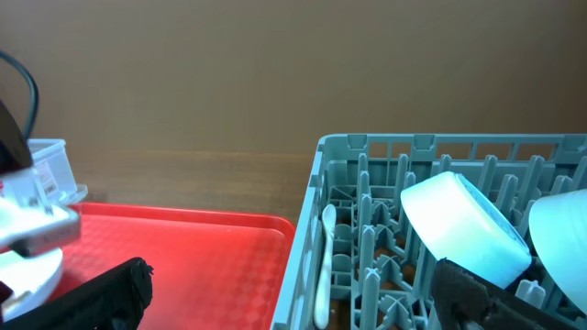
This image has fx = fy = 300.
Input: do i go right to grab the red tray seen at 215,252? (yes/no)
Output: no
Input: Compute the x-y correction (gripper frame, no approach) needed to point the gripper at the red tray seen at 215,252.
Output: Shift 10.0 cm left and 19.3 cm down.
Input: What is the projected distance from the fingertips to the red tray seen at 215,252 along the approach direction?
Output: 23.0 cm in the pointing direction.
